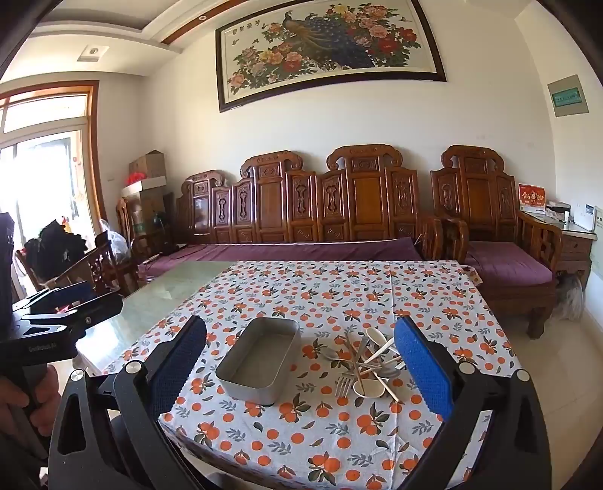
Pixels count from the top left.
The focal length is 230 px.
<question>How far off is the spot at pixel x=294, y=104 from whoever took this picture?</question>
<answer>146 cm.</answer>
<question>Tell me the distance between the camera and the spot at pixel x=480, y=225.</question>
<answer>120 cm.</answer>
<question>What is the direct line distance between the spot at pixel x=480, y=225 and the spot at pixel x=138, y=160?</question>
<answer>304 cm.</answer>
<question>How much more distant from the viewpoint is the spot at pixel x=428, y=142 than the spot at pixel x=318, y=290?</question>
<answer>53 cm.</answer>
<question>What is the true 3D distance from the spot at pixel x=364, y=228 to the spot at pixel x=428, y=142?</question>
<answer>77 cm.</answer>
